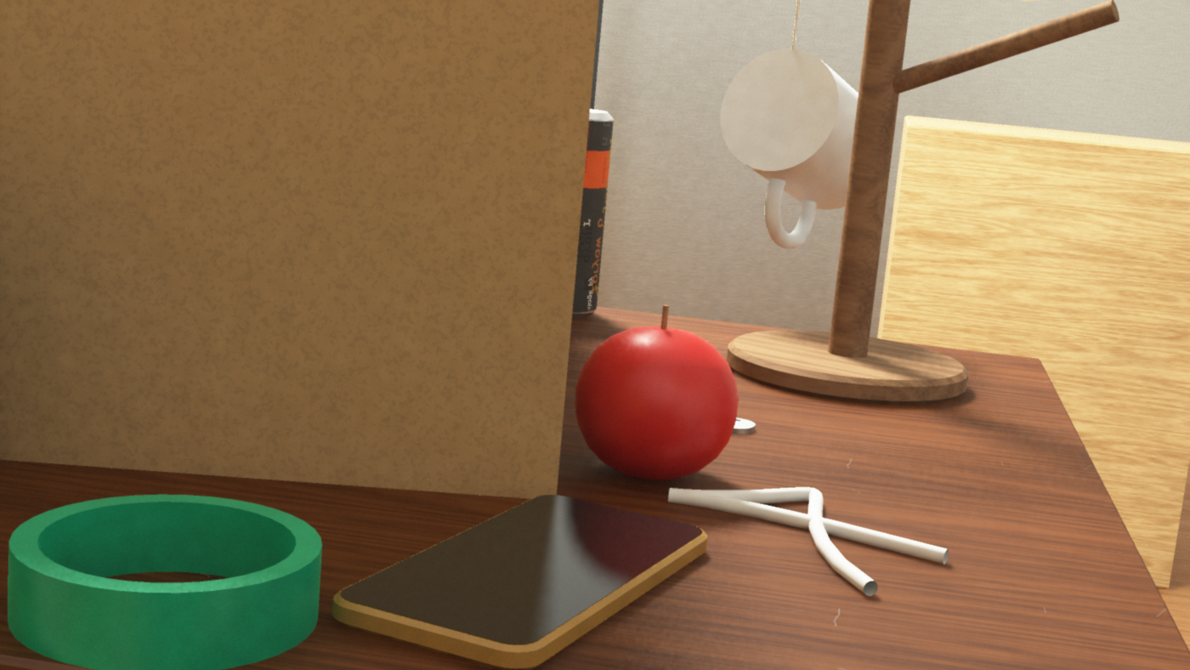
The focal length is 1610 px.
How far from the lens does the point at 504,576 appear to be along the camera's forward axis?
0.531 m

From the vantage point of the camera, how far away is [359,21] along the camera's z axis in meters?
0.610

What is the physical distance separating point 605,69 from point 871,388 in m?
3.323

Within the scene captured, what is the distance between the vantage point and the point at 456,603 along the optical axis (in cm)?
50.3

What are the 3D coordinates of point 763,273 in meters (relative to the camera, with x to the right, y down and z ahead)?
(0.459, -0.168, 4.392)

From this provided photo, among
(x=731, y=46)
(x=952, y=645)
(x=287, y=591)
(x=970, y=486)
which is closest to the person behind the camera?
(x=287, y=591)

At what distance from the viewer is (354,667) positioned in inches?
18.41

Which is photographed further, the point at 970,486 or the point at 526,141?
the point at 970,486

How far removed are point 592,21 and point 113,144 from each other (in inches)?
7.42

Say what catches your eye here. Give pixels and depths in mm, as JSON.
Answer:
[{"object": "mug", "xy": [792, 133], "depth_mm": 991}]

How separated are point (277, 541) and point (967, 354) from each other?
2.089 ft

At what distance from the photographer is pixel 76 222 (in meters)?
0.620

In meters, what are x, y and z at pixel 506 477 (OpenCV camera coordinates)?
(-0.036, 0.057, 0.646)

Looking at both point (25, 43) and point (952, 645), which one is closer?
point (952, 645)

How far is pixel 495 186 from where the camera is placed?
2.046 feet

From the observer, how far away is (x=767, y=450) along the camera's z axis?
759 mm

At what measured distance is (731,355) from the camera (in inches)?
36.58

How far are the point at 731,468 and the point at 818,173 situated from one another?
1.107ft
